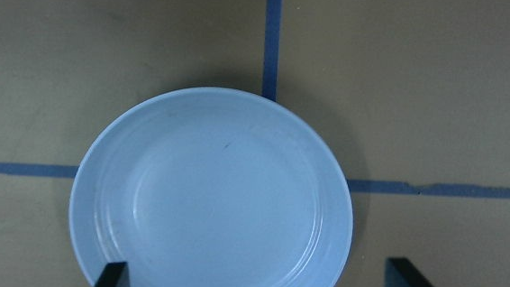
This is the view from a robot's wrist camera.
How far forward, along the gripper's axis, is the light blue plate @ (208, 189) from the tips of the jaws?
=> Around 0.137 metres
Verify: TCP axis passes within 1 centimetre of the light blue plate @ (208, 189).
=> Nope
